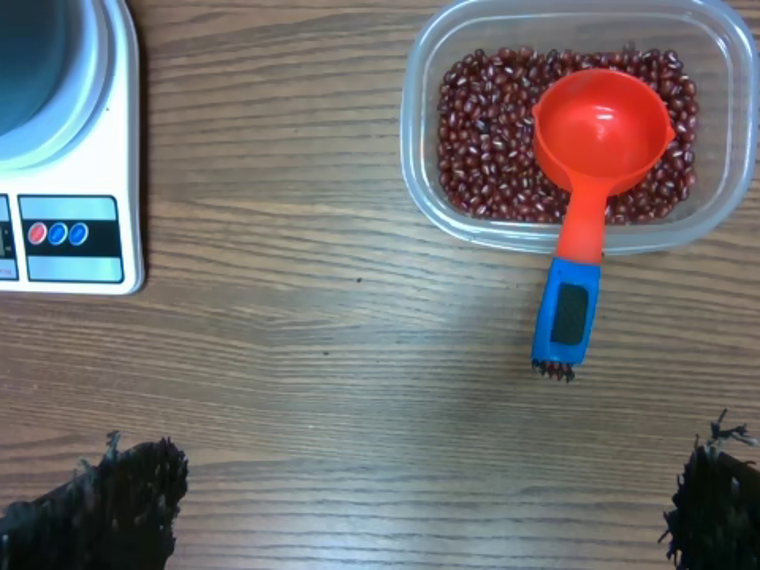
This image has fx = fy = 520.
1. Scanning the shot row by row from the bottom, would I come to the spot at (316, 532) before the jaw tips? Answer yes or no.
yes
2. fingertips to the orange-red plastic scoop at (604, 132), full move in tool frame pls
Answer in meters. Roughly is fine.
0.09 m right, then 0.03 m up, then 0.21 m forward
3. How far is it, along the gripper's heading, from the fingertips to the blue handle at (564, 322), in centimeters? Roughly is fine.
12 cm
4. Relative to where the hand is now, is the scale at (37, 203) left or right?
left
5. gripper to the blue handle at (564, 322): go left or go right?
right
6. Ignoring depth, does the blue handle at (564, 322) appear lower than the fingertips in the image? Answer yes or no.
no
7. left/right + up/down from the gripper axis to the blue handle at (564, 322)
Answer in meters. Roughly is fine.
0.05 m right, then 0.04 m down
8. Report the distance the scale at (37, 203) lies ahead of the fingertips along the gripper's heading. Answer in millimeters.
237 mm
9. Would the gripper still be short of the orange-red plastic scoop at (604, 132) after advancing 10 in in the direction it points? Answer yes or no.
no
